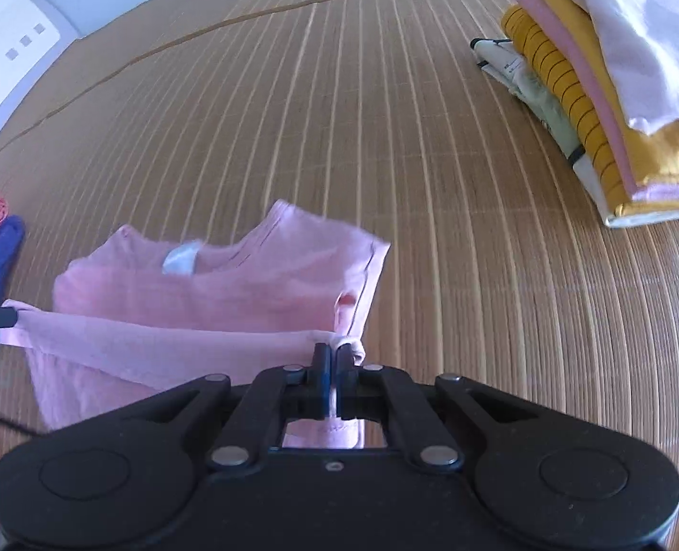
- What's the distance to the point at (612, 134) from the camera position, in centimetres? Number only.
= 16.5
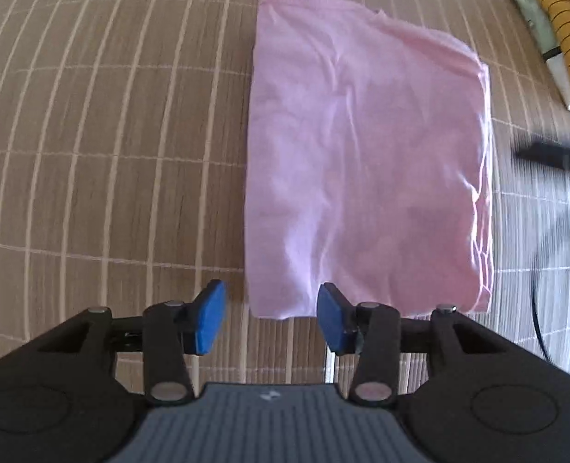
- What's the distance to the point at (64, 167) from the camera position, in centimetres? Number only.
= 17.9
